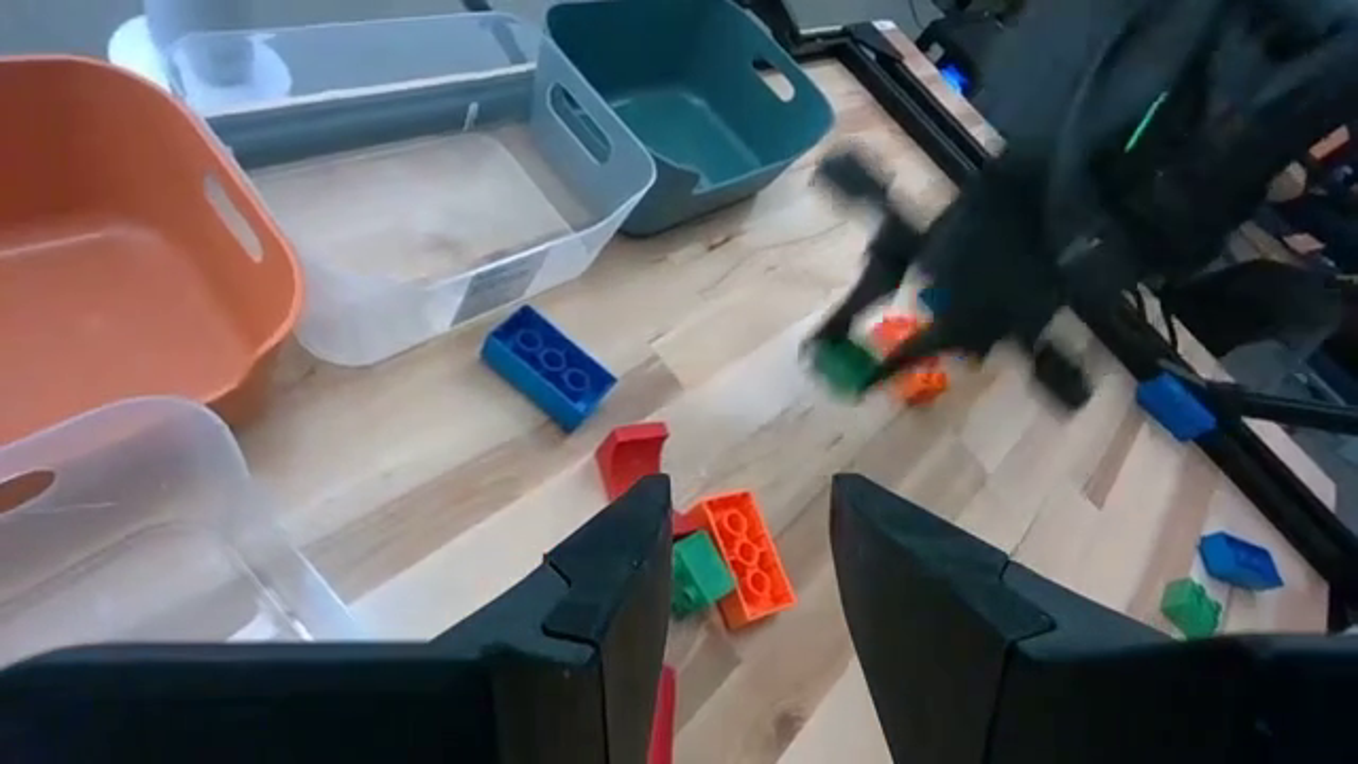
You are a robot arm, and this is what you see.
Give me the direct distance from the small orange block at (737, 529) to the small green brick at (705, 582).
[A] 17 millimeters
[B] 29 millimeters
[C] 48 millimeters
[C]
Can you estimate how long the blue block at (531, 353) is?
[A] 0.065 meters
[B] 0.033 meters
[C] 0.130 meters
[A]
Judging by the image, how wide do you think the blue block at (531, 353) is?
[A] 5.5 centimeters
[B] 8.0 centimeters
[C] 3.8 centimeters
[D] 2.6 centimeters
[C]
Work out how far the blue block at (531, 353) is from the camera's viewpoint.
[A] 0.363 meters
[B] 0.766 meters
[A]
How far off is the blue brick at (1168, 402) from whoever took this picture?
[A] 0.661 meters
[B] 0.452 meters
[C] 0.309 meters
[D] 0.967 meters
[A]
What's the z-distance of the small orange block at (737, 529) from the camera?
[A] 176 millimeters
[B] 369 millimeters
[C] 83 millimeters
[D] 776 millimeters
[B]
